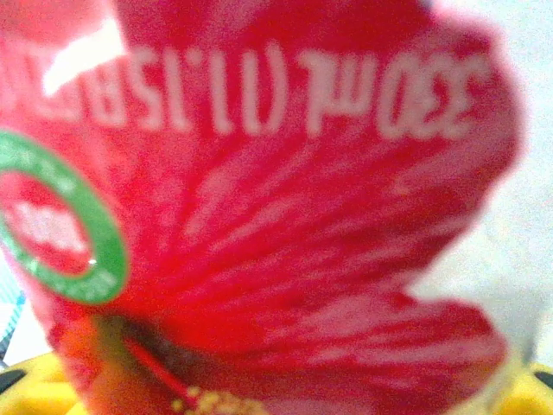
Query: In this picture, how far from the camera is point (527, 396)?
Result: around 5.6 cm
